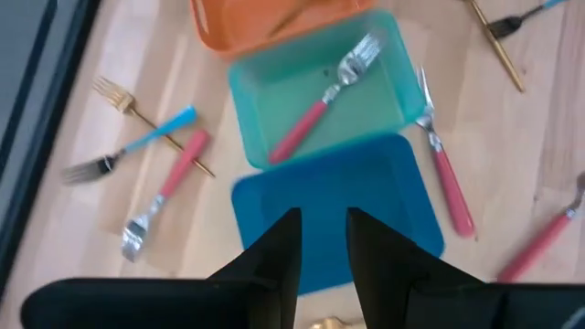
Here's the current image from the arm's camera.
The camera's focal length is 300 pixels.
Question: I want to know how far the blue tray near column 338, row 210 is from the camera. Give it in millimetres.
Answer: 348 mm, roughly.

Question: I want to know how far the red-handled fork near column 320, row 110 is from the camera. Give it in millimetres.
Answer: 356 mm, roughly.

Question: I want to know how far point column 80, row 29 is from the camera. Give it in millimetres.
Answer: 432 mm, roughly.

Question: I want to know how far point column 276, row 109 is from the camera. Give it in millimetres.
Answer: 378 mm, roughly.

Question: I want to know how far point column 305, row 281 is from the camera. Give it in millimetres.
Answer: 341 mm, roughly.

